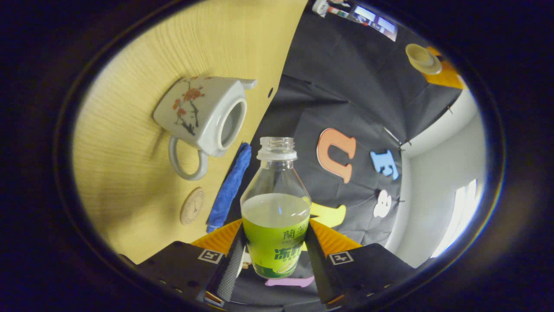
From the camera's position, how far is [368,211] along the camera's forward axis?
756mm

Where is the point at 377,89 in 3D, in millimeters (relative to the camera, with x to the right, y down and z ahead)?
(681, -541, 656)

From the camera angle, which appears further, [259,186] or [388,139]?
[388,139]

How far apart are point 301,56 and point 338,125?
596mm

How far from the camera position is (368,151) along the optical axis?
0.913 meters

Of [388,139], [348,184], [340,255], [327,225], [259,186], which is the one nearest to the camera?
[340,255]

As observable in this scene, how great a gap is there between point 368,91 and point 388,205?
3.385 ft

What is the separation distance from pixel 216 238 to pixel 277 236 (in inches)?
1.96

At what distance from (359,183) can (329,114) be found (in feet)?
1.860

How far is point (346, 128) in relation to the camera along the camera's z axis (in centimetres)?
89.0

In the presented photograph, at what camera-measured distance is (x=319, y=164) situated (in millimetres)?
745

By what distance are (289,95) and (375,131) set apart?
84.0cm

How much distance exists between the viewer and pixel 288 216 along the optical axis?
96 mm

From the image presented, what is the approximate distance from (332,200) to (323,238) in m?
0.694

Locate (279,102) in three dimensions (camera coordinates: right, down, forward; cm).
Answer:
(0.9, -40.2, 80.7)

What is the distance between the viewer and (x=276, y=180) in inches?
4.29

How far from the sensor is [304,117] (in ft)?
2.647

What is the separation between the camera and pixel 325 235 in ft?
0.319

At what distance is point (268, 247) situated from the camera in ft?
0.317

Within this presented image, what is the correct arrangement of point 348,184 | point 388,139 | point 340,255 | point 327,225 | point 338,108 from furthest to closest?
point 388,139 > point 338,108 > point 348,184 > point 327,225 > point 340,255

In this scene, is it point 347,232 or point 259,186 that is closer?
point 259,186

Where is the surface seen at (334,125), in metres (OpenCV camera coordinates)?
(0.382, -0.264, 0.861)
